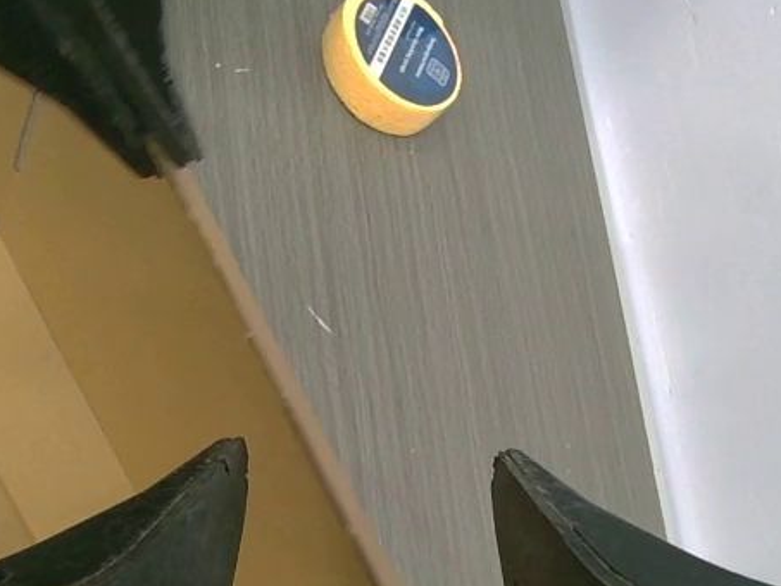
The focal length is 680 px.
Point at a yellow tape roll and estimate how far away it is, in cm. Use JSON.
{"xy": [390, 52], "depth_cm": 49.6}
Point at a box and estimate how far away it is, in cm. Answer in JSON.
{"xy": [45, 326], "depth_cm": 36.3}
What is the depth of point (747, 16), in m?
0.578
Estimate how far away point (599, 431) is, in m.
0.584
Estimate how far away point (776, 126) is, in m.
0.558
